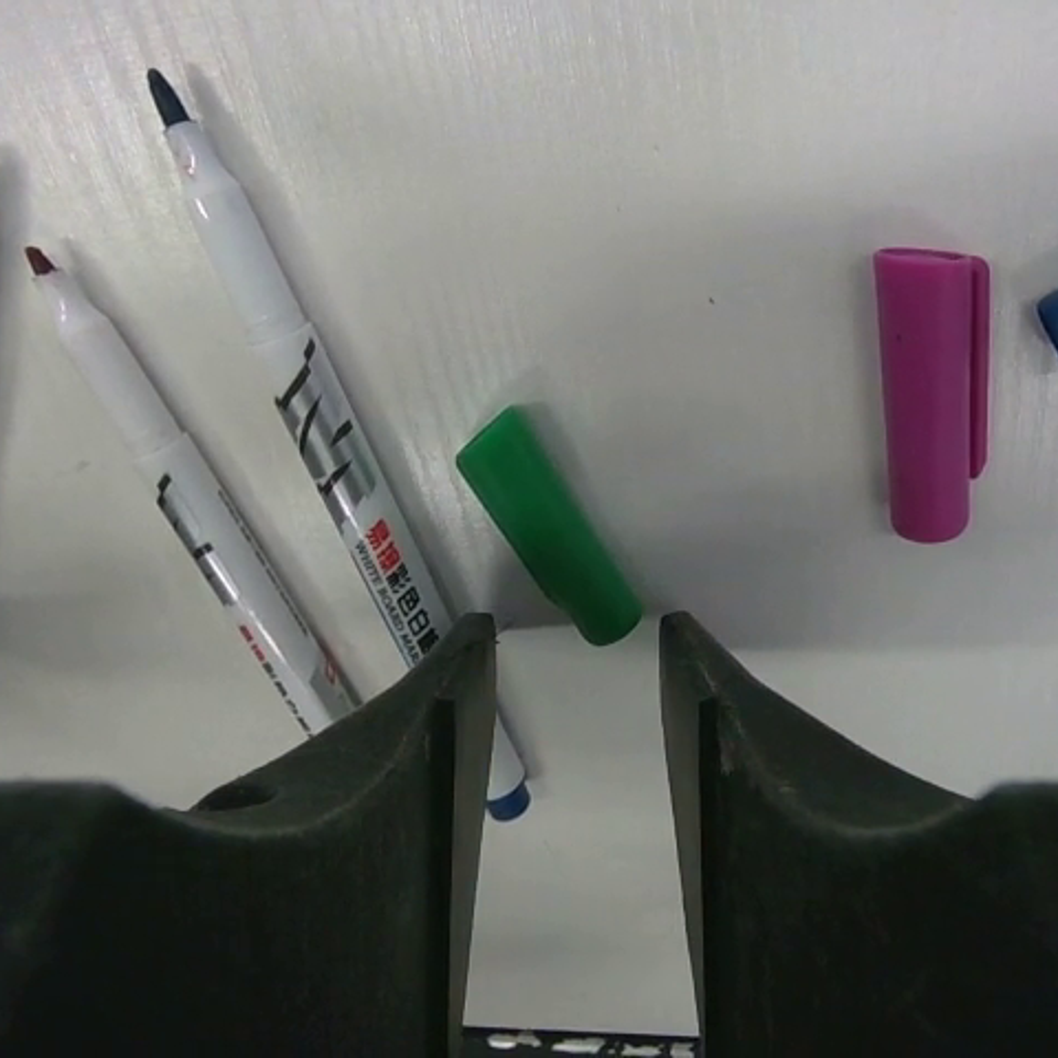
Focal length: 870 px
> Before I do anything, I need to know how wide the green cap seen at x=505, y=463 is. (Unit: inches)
roughly 0.5 in
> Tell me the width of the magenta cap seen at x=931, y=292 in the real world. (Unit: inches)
roughly 0.6 in
